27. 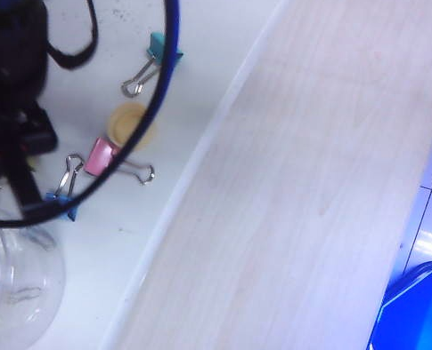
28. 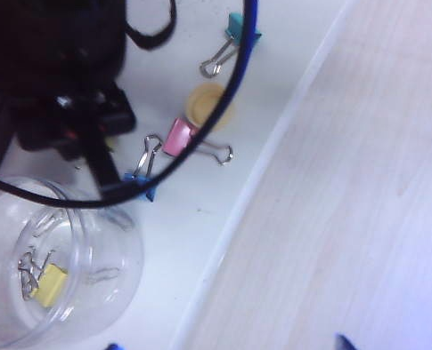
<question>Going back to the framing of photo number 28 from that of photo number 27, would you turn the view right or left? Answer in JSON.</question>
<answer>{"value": "left"}</answer>
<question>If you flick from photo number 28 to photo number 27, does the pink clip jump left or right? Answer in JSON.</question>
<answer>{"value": "left"}</answer>
